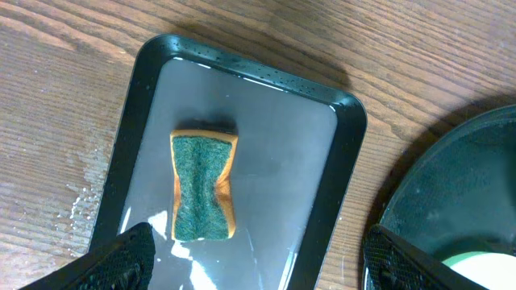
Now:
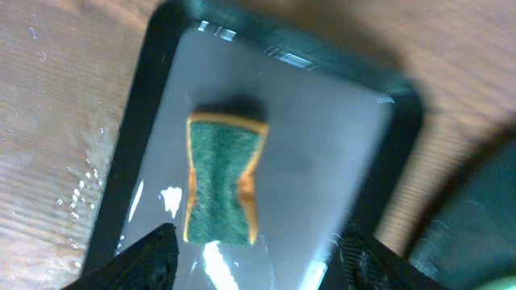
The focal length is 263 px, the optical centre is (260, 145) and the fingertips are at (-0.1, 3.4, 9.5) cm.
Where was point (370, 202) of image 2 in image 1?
[330, 196]
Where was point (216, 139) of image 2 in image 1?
[194, 150]
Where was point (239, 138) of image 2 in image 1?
[214, 148]
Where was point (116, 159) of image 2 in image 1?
[110, 173]
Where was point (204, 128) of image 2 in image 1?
[184, 141]
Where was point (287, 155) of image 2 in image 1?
[256, 160]
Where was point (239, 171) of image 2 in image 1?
[215, 175]
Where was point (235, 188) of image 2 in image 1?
[213, 190]
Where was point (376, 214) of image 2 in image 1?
[336, 206]
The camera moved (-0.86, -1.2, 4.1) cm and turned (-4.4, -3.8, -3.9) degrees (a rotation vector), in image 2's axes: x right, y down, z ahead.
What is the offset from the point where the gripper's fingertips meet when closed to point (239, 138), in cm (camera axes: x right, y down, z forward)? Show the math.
Same point in image 1: (214, 148)
Lens distortion: small
Without the rotation = (214, 148) rotated by (4.4, 3.8, 3.9) degrees = (232, 125)
Shift in y = 125 − 138 = -13 px
Pixels from centre = 125 − 145 = -20 px
Depth = (focal length × move down − pixels from centre × move ahead) / shift = (263 × (-1.2) − (-20) × 4.1) / (-13) = (-315.6 − (-82)) / (-13) = -233.6 / (-13) = 18.0 cm
Right of the camera = (x − centre x) × depth / focal length = (239 − 260) × 18.0 / 263 = -1.4 cm
Down from the camera = (y − centre y) × depth / focal length = (138 − 145) × 18.0 / 263 = -0.5 cm
From the fingertips = (right, down, depth) − fingertips = (-1.4, -0.5, 18.0) − (-0.1, 3.4, 9.5) = (-1.3, -3.9, 8.5) cm
Is that point where the fingertips would close? no
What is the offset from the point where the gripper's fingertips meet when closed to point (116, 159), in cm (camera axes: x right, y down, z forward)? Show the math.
Same point in image 1: (110, 173)
Lens distortion: small
Without the rotation = (110, 173) rotated by (4.4, 3.8, 3.9) degrees = (132, 143)
Shift in x = 132 − 116 = 16 px
Pixels from centre = 132 − 260 = -128 px
Depth = (focal length × move right − pixels from centre × move ahead) / shift = (263 × (-0.86) − (-128) × 4.1) / 16 = (-226.18 − (-524.8)) / 16 = 298.62 / 16 = 18.7 cm
Right of the camera = (x − centre x) × depth / focal length = (116 − 260) × 18.7 / 263 = -10.2 cm
Down from the camera = (y − centre y) × depth / focal length = (159 − 145) × 18.7 / 263 = 1.0 cm
From the fingertips = (right, down, depth) − fingertips = (-10.2, 1.0, 18.7) − (-0.1, 3.4, 9.5) = (-10.1, -2.4, 9.2) cm
Is that point where the fingertips would close? no
